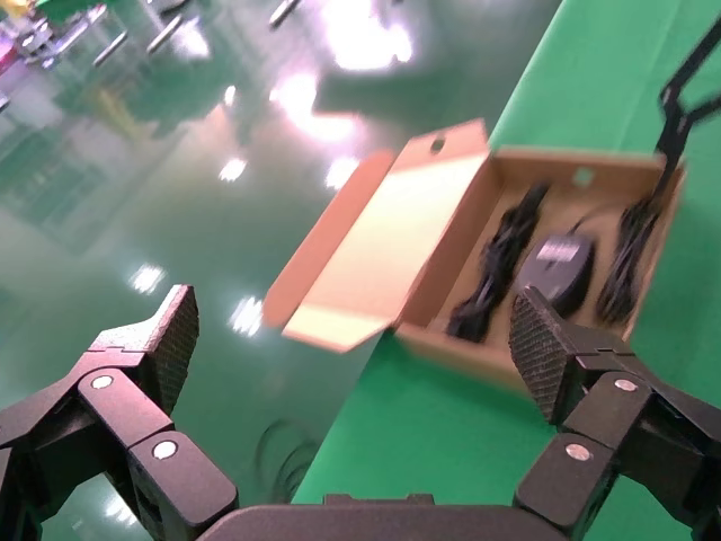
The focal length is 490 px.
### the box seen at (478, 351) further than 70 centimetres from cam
no

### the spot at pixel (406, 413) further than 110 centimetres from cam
no

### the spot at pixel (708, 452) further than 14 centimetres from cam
no

